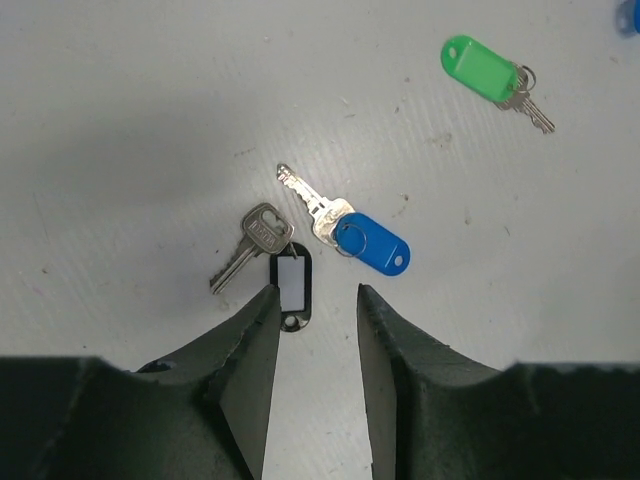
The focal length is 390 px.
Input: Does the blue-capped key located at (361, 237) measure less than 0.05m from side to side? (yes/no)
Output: yes
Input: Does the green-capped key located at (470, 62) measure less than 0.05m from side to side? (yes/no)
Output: yes
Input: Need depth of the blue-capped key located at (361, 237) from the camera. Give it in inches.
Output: Around 8.2in.
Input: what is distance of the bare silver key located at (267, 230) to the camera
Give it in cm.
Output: About 20.1cm from the camera.
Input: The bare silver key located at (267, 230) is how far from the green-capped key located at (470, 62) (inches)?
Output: roughly 5.7in
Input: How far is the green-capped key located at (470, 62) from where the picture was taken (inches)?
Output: 8.4in, roughly.
